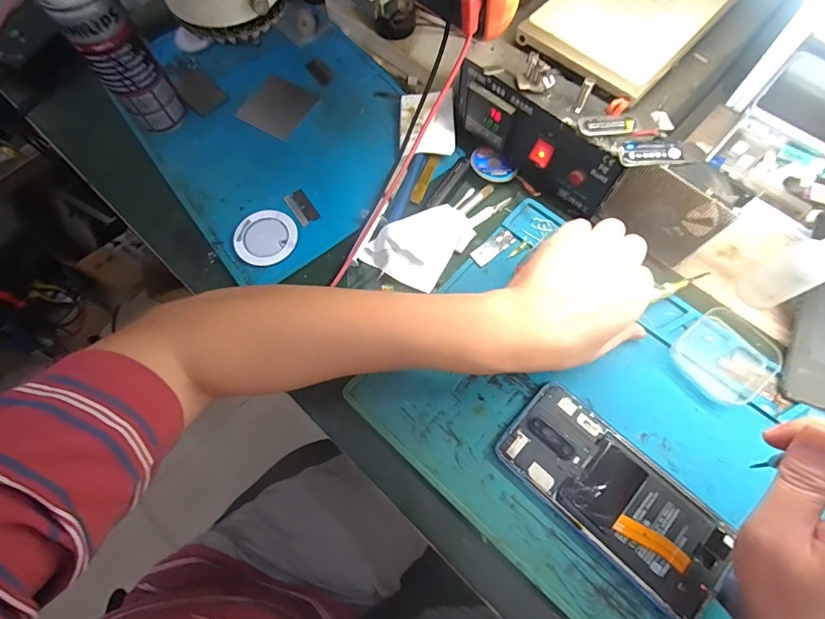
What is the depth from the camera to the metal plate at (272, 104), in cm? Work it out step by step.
Edge pixels: (236, 115), (318, 97)
Real size across the line of sight ≈ 9.2 cm
Size in the image = √((318 − 236)² + (115 − 97)²) = 84 px
Focal length ≈ 430 px
Distance = focal length × real size / size in the image = 430 × 9.2 / 84 = 47.1 cm
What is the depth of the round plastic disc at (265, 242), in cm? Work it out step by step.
Edge pixels: (232, 238), (298, 238)
Real size across the line of sight ≈ 6.1 cm
Size in the image = 298 − 232 = 66 px
Distance = focal length × real size / size in the image = 430 × 6.1 / 66 = 39.7 cm
